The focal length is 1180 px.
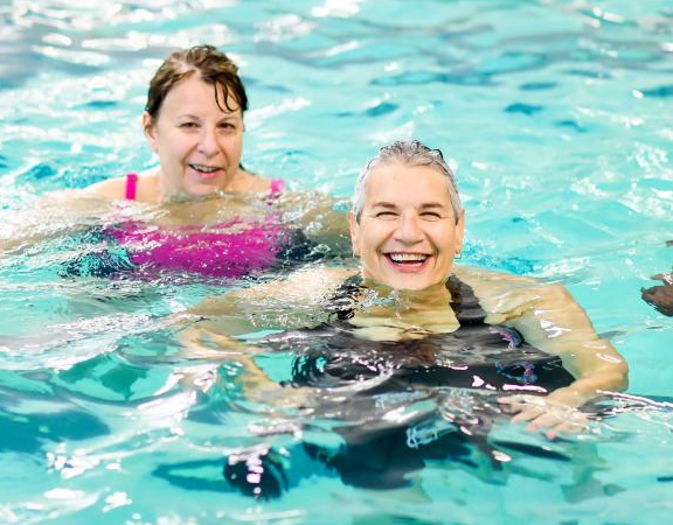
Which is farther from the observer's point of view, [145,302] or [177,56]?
[177,56]

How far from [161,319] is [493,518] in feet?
5.57

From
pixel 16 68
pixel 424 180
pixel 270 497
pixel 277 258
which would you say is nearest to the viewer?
pixel 270 497

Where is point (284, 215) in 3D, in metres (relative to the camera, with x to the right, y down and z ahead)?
(-0.25, -0.23, 5.75)

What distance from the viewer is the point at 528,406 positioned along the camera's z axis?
3637 mm

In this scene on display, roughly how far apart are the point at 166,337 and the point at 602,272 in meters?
2.14

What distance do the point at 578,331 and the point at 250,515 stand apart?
1.46 m

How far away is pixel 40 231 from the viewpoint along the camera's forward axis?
218 inches

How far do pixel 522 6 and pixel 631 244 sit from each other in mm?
4134

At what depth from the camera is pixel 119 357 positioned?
13.9 feet

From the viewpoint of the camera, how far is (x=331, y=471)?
3470 mm

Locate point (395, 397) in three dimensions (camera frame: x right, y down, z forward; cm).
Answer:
(19, 43, 376)

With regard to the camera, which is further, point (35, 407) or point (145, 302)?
point (145, 302)

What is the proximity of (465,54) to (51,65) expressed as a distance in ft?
9.71

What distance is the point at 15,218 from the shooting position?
577 centimetres

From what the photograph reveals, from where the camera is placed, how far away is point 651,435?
3700 millimetres

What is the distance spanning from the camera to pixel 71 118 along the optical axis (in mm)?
7556

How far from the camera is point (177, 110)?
562 centimetres

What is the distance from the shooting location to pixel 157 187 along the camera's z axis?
236 inches

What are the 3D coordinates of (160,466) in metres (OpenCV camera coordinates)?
(-0.53, 0.61, 3.55)

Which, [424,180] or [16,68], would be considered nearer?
[424,180]

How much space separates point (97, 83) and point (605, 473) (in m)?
5.48

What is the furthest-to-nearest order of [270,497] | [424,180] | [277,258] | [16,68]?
[16,68] → [277,258] → [424,180] → [270,497]
